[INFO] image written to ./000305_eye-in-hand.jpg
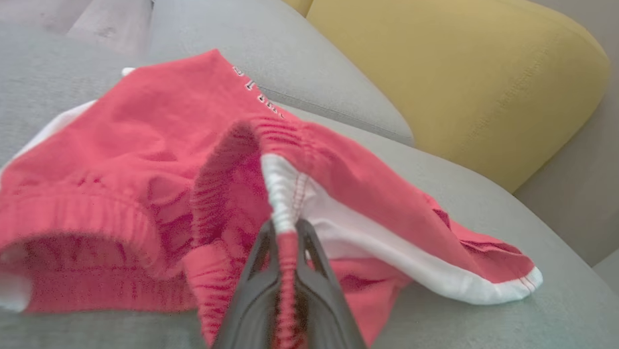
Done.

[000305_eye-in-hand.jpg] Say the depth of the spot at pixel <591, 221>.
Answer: Around 78 centimetres.
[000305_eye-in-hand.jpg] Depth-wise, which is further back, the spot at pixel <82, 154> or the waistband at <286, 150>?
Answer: The spot at pixel <82, 154>.
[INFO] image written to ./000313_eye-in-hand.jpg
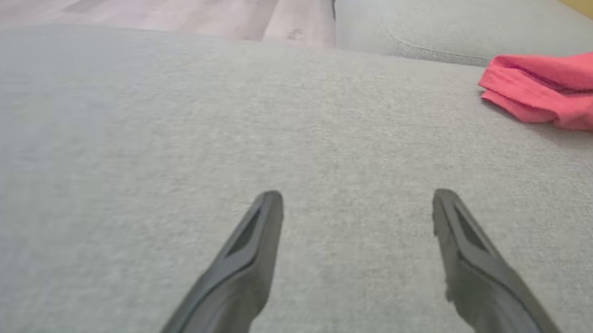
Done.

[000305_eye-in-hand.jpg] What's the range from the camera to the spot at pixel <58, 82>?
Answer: Around 22 centimetres.
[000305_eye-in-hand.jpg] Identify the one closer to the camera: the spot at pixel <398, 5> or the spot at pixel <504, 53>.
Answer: The spot at pixel <504, 53>.
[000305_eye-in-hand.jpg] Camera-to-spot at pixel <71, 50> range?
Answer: Around 27 centimetres.
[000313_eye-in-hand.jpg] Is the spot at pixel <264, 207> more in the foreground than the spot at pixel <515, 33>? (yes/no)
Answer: Yes.
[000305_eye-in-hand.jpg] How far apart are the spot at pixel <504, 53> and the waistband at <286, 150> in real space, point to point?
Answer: Around 76 centimetres.
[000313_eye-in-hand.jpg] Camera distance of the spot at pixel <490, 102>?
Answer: Around 30 centimetres.
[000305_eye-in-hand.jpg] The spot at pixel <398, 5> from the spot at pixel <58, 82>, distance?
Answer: Around 101 centimetres.
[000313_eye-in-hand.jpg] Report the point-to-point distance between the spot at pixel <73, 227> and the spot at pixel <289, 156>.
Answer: Around 11 centimetres.
